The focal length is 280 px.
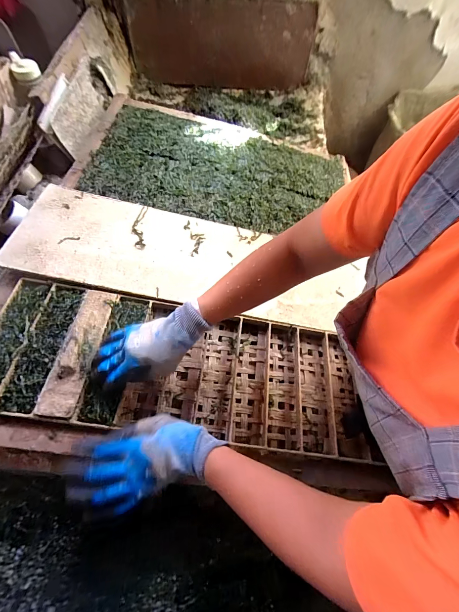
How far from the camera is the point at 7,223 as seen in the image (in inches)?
26.18

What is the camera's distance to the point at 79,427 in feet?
1.383

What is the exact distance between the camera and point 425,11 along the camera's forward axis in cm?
108.0

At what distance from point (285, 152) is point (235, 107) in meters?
0.326

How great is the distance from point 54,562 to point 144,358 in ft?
1.246

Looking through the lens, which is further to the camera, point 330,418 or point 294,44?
point 294,44

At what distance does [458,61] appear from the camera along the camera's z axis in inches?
46.98

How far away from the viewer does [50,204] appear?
23.18 inches

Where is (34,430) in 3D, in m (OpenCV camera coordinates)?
(-0.291, 0.187, 0.411)

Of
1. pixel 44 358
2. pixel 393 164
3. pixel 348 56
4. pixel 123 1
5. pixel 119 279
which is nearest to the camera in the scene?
pixel 393 164

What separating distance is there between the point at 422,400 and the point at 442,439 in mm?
32

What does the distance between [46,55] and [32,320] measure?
151.9 centimetres

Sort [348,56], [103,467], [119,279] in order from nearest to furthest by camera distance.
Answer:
[103,467]
[119,279]
[348,56]

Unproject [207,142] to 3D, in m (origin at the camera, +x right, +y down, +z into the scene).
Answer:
(-0.066, -0.491, 0.826)

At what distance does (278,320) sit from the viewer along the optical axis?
1.838 ft

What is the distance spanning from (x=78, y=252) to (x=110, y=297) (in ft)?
0.399

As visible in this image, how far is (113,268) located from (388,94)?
5.115 ft

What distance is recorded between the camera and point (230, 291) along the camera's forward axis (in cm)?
39.6

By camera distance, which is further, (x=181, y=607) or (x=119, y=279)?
(x=119, y=279)

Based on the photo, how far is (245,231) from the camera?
0.669 meters

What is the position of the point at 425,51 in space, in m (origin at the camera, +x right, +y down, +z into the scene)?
(0.838, -1.092, 1.179)

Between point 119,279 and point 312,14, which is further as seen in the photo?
point 312,14

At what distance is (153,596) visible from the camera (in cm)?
37.3
